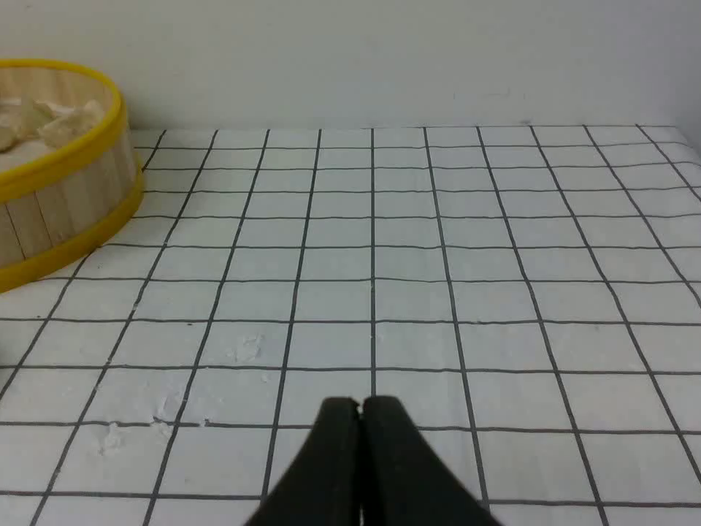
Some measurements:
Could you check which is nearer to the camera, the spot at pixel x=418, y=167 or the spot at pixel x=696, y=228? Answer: The spot at pixel x=696, y=228
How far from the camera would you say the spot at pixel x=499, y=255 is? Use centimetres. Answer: ~44 centimetres
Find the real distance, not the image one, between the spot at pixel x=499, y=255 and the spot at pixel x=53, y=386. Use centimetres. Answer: ~28 centimetres
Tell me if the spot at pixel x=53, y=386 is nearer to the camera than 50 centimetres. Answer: Yes
